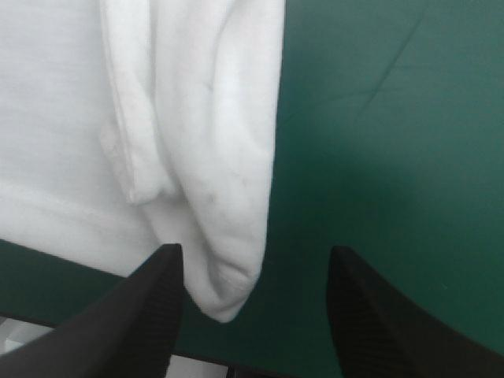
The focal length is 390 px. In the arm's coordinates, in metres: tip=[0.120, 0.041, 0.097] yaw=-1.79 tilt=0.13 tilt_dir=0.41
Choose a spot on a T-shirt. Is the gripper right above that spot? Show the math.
T-shirt: at (213, 198)
Spot straight below the gripper: (255, 270)
Offset right in the picture ≈ -0.014 m
Offset up in the picture ≈ 0.025 m
Picture right, in the arm's axes = (cos(yaw), sin(yaw)) = (cos(-1.79), sin(-1.79)) = (-0.217, -0.976)
Picture up, in the arm's axes = (-sin(yaw), cos(yaw)) = (0.976, -0.217)
Move = offset right × picture right + offset up × picture up = -0.014 × (-0.217, -0.976) + 0.025 × (0.976, -0.217) = (0.027, 0.008) m
New position = tip + move = (0.120, 0.041) + (0.027, 0.008) = (0.147, 0.049) m
Distance to move = √(0.027² + 0.008²) = 0.028 m
Lined up (within 0.02 m)? 0.028 ≥ 0.02, so no
